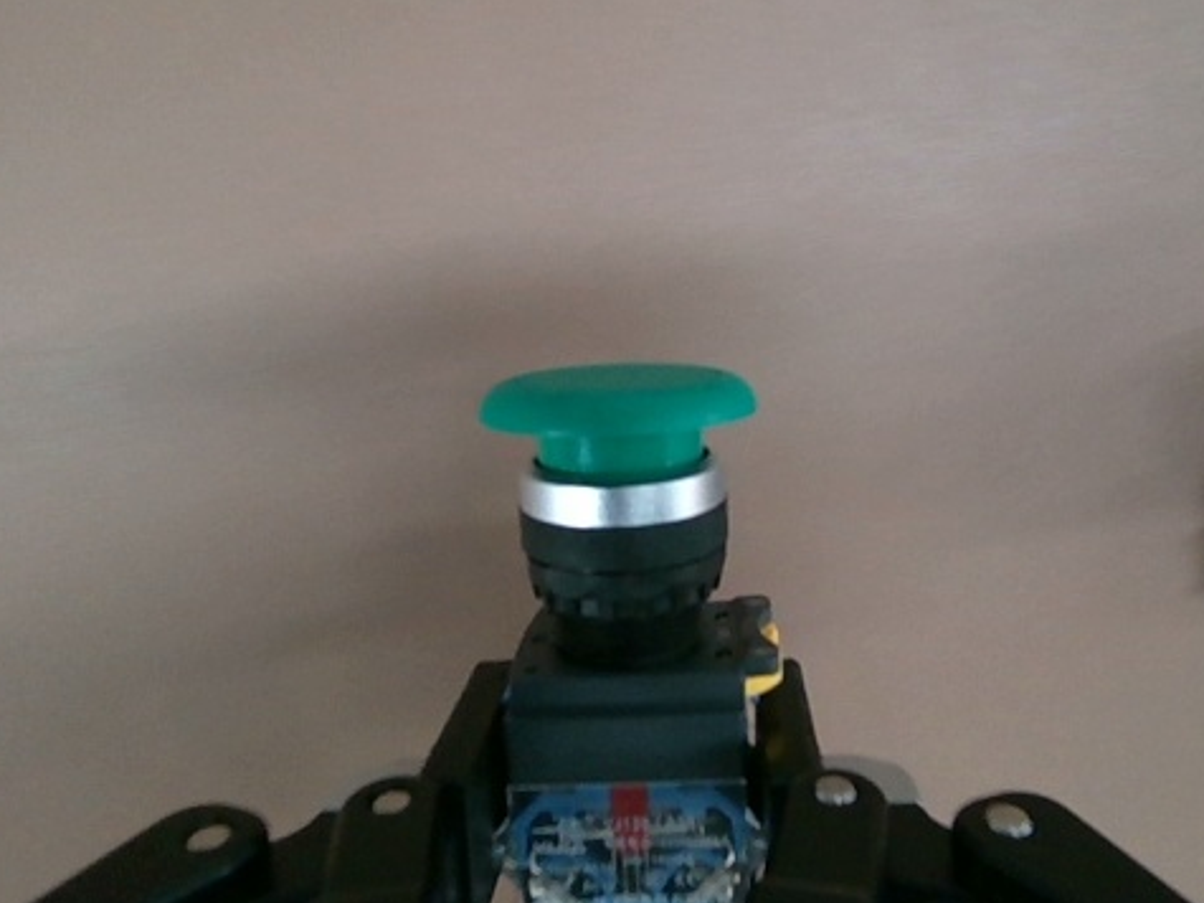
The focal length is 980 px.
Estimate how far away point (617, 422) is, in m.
0.131
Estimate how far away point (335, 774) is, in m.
0.279
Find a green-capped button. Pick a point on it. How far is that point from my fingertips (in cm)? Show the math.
Where the fingertips would meet: at (635, 711), depth: about 16.4 cm
Green-capped button: at (612, 424), depth: about 13.1 cm
Ahead = object depth - fingertip depth = 13.1 - 16.4 = -3.3 cm
Right of the fingertips: about -0.1 cm
Down from the fingertips: about -5.0 cm
Distance = sqrt(ahead^2 + right^2 + down^2) = sqrt((-3.3)^2 + (-0.1)^2 + (-5.0)^2) = 6.0 cm
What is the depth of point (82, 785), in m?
0.279
